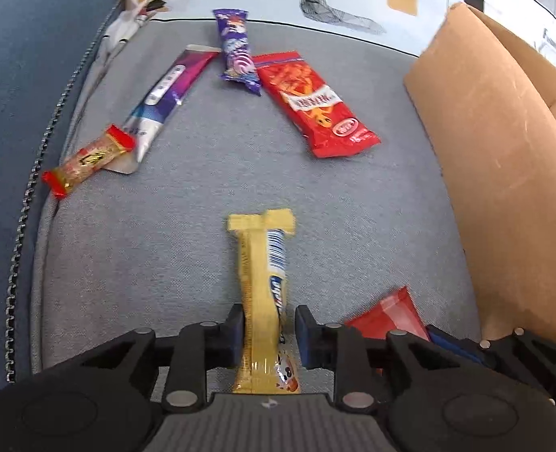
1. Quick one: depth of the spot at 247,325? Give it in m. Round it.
0.14
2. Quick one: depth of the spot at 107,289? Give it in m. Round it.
0.16
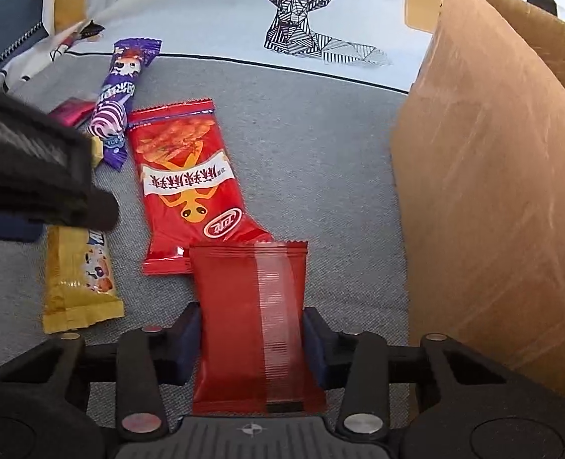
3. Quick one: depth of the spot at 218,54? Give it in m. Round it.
0.31
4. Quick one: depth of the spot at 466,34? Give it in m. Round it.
0.14
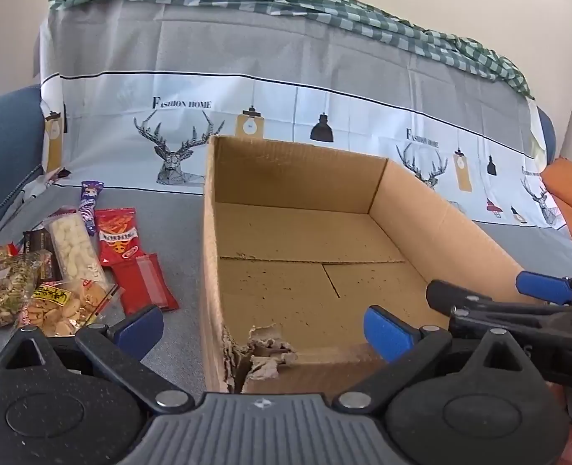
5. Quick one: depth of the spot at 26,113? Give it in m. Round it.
0.37
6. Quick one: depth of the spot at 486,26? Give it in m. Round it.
0.84
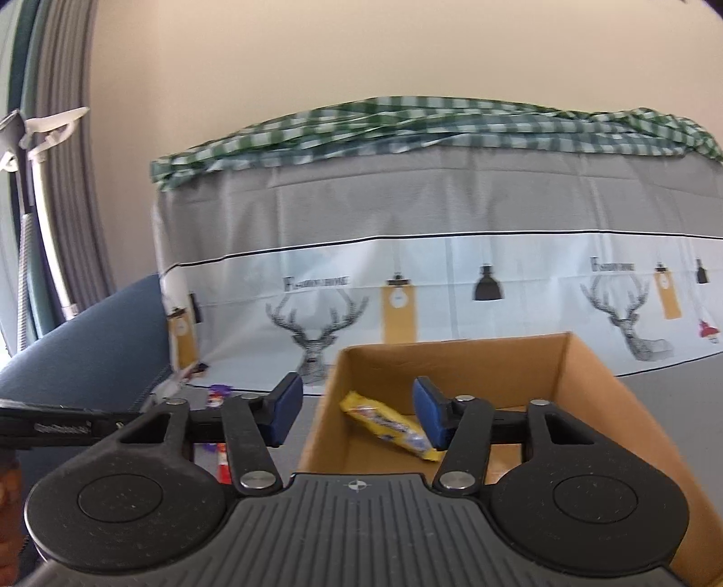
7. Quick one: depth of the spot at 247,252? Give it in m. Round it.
0.64
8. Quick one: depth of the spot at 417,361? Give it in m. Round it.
0.37
